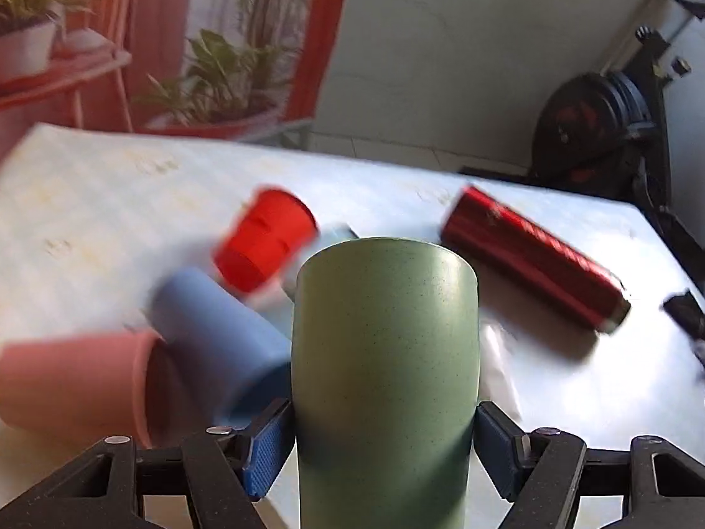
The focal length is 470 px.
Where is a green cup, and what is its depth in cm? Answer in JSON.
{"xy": [385, 360], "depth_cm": 12.3}
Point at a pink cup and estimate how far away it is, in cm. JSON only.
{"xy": [88, 388], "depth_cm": 20.1}
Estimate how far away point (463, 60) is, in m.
1.316
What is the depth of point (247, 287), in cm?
34.4
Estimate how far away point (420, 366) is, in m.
0.123
